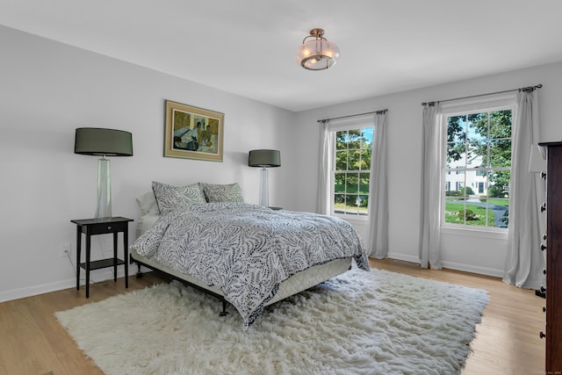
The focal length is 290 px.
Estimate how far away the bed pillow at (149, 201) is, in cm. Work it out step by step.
Endpoints: (147, 191), (157, 215)
Real size ≈ 30.5 cm
Size in the image = √((157 - 147)² + (215 - 191)²) = 26 px
Depth = focal length × real size / size in the image = 290 × 30.5 / 26 = 340.2 cm
